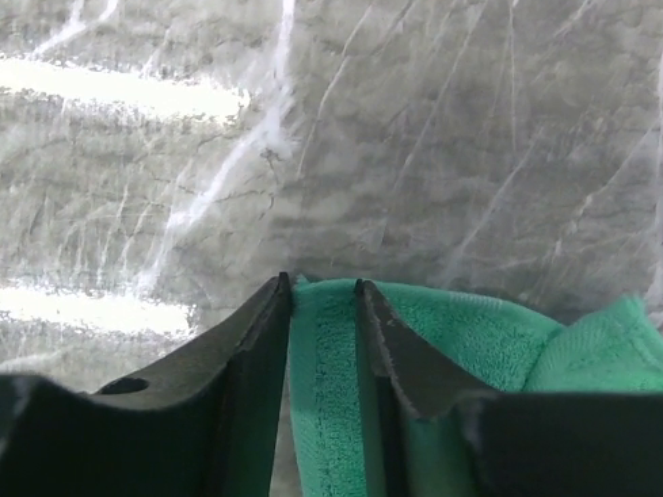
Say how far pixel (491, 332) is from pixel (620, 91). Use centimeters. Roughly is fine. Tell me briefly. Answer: From pixel (491, 332) to pixel (620, 91) it is 8 centimeters.
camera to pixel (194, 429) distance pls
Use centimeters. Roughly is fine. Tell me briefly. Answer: The z-distance from the camera to pixel (194, 429) is 6 centimeters.
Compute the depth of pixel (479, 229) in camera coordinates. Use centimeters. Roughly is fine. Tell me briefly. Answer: From where the picture was taken, pixel (479, 229) is about 15 centimeters away.
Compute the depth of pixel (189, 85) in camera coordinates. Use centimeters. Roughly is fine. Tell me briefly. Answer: The range from the camera to pixel (189, 85) is 14 centimeters.
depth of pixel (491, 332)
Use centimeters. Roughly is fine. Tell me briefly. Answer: In this image, the depth of pixel (491, 332) is roughly 15 centimeters.
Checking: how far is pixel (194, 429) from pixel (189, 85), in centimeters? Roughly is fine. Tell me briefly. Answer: The Euclidean distance from pixel (194, 429) to pixel (189, 85) measures 10 centimeters.
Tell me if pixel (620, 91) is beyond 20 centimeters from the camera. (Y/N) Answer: N
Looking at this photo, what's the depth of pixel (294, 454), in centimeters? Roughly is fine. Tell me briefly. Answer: The distance from the camera to pixel (294, 454) is 17 centimeters.
